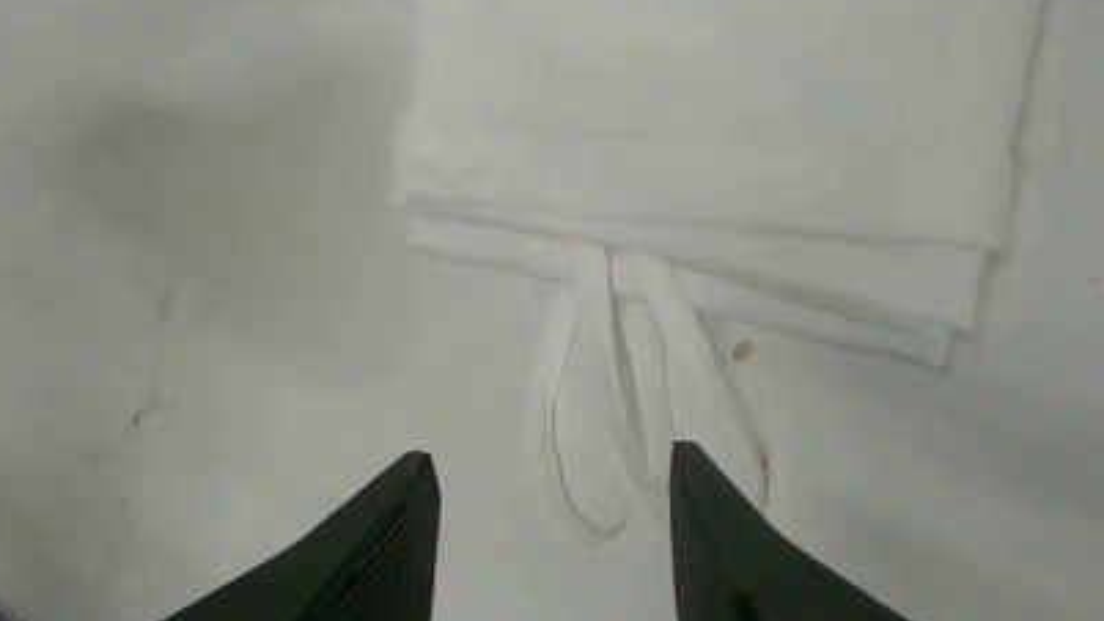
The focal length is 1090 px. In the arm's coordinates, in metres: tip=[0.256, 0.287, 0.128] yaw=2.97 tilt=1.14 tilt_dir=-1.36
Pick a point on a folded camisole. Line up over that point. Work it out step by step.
Folded camisole: at (748, 48)
Spot straight below the gripper: (876, 466)
Offset right in the image ~ -0.024 m
Offset up in the image ~ 0.095 m
Image right, in the arm's axes = (cos(yaw), sin(yaw)) = (cos(2.97), sin(2.97)) = (-0.985, 0.171)
Image up, in the arm's axes = (-sin(yaw), cos(yaw)) = (-0.171, -0.985)
Move = offset right * image right + offset up * image up = -0.024 * (-0.985, 0.171) + 0.095 * (-0.171, -0.985) = (0.007, -0.098) m
New position = tip + move = (0.256, 0.287) + (0.007, -0.098) = (0.263, 0.189) m
Length of the move = sqrt(0.007**2 + (-0.098)**2) = 0.098 m
Lined up before moving (within 0.02 m)? 0.098 >= 0.02, so no
